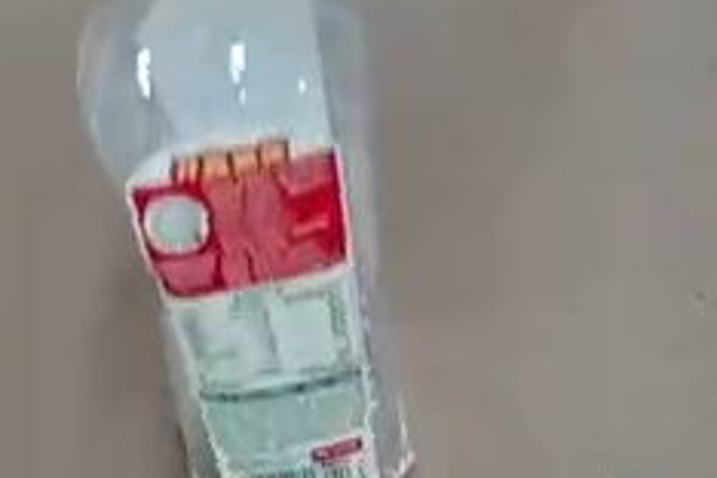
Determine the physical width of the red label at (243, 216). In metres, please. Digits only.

0.041

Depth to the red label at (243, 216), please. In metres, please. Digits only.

0.234

